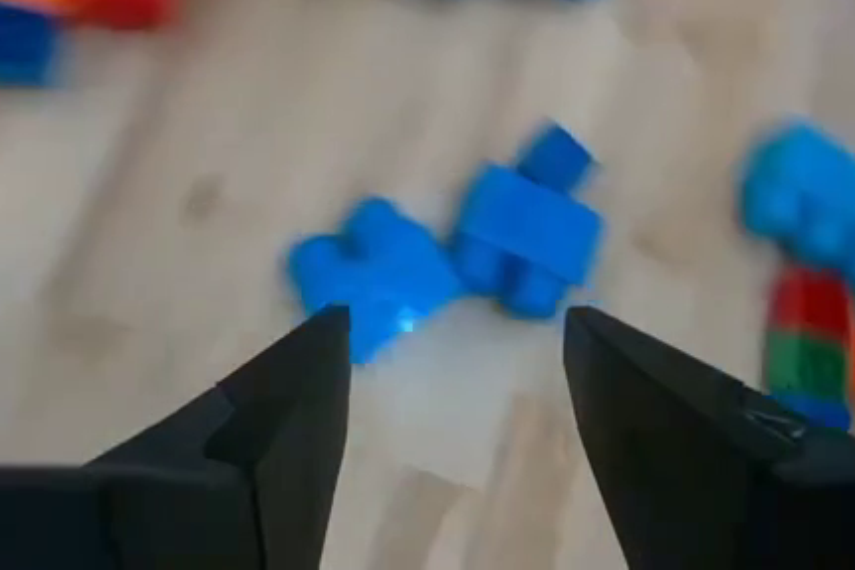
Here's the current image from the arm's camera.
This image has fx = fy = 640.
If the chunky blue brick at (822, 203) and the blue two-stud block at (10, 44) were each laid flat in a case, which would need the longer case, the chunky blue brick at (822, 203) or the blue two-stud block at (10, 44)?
the chunky blue brick
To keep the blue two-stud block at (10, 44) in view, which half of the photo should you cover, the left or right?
right
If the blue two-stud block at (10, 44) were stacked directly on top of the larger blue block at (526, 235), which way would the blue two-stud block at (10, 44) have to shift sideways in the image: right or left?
right
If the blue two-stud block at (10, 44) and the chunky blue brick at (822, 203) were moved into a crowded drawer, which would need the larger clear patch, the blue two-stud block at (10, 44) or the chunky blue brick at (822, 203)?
the chunky blue brick
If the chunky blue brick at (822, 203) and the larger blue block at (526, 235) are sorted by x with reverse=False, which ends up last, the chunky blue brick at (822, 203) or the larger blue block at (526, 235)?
the chunky blue brick
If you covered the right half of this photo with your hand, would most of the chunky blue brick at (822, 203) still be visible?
no
